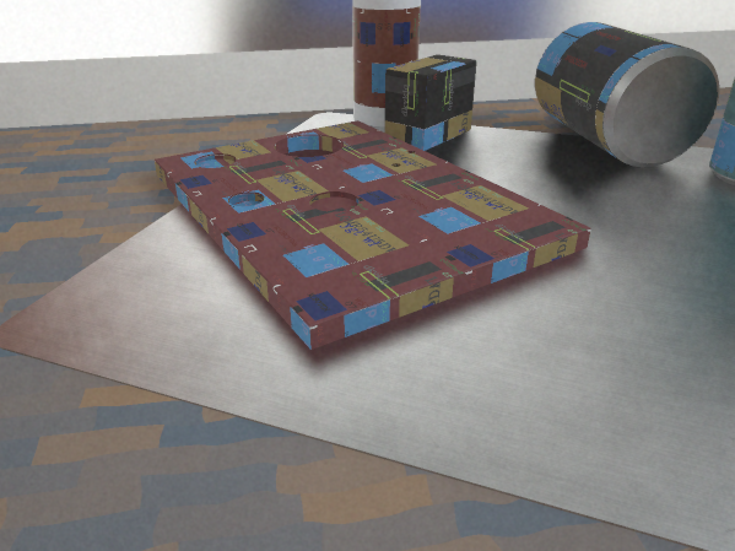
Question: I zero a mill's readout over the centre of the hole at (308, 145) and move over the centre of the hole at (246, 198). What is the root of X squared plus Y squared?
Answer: 9.3 cm.

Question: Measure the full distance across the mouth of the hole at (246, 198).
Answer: 2.0 cm.

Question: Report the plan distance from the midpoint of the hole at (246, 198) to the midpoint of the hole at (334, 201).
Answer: 4.8 cm.

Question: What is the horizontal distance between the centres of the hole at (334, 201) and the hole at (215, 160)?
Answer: 10.0 cm.

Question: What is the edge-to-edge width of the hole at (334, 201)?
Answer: 2.7 cm.

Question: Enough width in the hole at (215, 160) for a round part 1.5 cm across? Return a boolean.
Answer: True

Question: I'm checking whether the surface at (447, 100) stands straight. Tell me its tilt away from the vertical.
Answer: 0°.

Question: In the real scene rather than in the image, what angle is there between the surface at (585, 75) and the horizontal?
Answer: 66°.

